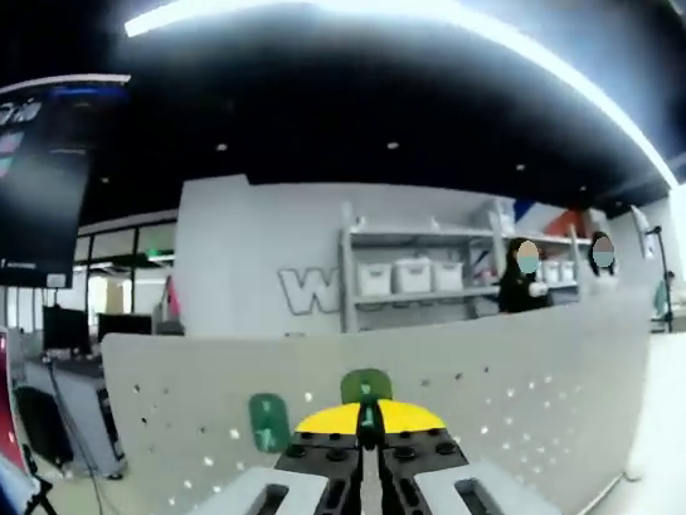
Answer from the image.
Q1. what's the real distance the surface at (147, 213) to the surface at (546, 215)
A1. Roughly 5.72 metres

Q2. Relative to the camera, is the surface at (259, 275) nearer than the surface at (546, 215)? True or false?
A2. True

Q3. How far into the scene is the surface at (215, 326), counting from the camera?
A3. Roughly 2.31 metres

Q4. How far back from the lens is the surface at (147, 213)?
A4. Roughly 2.86 metres

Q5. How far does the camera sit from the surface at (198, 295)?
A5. Roughly 2.35 metres

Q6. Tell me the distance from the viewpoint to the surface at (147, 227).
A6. Roughly 2.94 metres

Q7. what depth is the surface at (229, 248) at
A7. Roughly 2.53 metres

